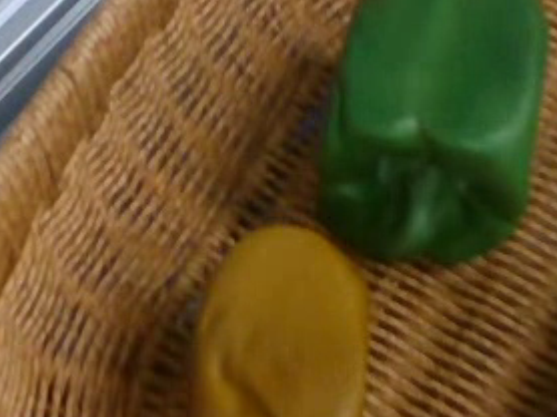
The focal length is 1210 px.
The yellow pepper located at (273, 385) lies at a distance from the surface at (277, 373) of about 0.4 cm.
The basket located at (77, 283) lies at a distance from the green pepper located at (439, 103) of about 12.0 cm.
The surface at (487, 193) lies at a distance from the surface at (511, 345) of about 5.4 cm.
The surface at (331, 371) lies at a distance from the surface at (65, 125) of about 10.4 cm.
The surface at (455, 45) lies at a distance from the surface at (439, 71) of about 1.1 cm.
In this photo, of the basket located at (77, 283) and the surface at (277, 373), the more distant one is the basket located at (77, 283).
